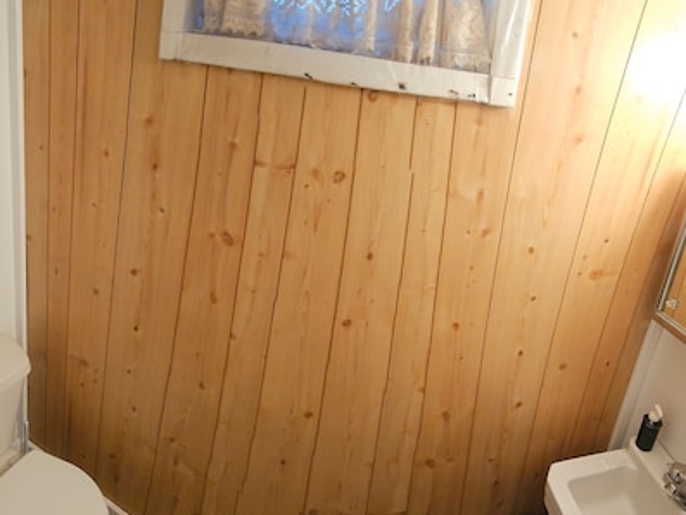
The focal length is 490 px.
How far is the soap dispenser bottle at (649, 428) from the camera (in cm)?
160.4
